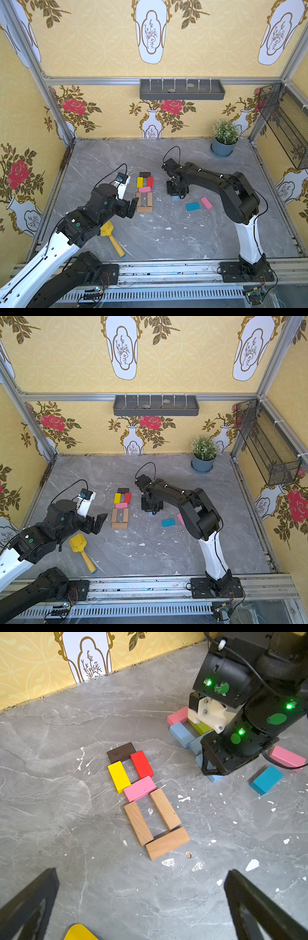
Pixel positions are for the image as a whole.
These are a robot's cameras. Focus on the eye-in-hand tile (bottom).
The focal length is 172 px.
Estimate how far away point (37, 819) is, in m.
0.336
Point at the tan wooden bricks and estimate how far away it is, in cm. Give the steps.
Location: (165, 808)
Edge pixels: (154, 790), (175, 827)
Apparent size = sqrt((175 - 154)^2 + (827 - 790)^2) = 43 px
Physical size ≈ 7.4 cm
Depth = focal length * physical size / apparent size = 172 * 7.4 / 43 = 29.6 cm
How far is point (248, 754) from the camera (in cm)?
23.4
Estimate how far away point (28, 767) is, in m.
0.391
